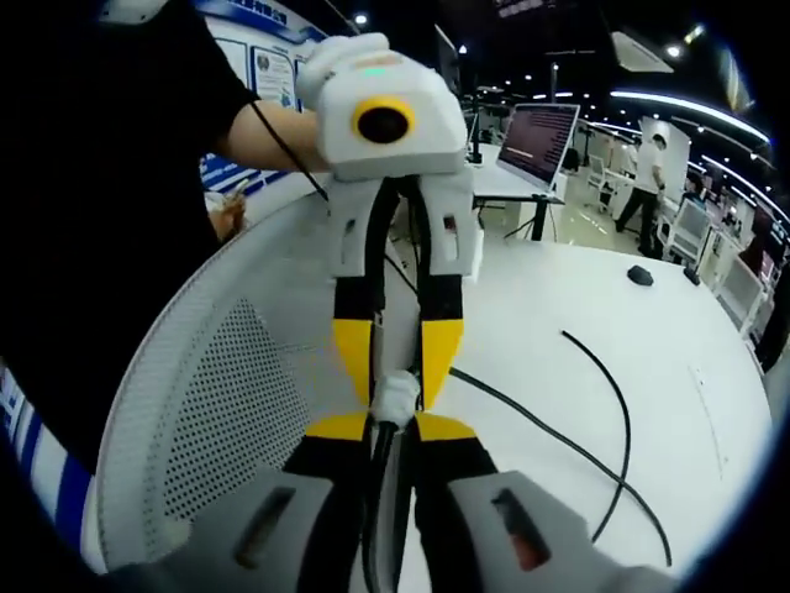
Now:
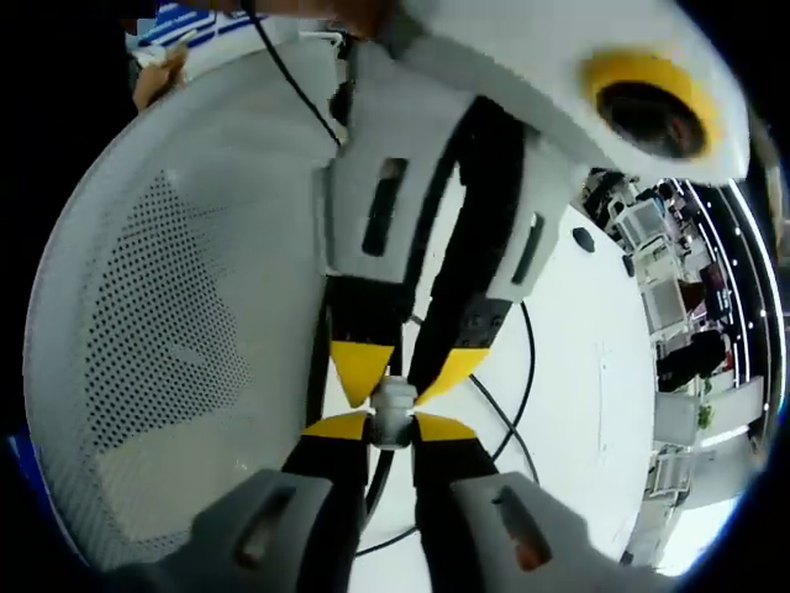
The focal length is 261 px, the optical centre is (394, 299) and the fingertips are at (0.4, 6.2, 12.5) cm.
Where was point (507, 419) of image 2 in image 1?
[614, 474]
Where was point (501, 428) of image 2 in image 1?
[610, 484]
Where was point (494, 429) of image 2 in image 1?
[600, 488]
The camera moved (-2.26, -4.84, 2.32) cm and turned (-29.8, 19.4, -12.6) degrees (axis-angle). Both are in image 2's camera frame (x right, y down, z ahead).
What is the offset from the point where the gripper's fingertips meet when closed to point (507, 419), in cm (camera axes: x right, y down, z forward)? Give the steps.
Same point in image 1: (614, 474)
Lens distortion: too large to triangulate
Depth ≈ 30.8 cm
Right of the camera ≈ 15.7 cm
Down from the camera ≈ 16.6 cm
Offset = (right, down, depth) − fingertips = (15.7, 16.6, 30.8) − (0.4, 6.2, 12.5) = (15.3, 10.4, 18.3) cm
Between the fingers? no
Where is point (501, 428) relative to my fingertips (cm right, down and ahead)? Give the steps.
Same point in image 1: (610, 484)
Lens distortion: too large to triangulate
Depth ≈ 30.3 cm
Right of the camera ≈ 14.7 cm
Down from the camera ≈ 17.6 cm
Offset = (right, down, depth) − fingertips = (14.7, 17.6, 30.3) − (0.4, 6.2, 12.5) = (14.3, 11.4, 17.8) cm
Between the fingers? no
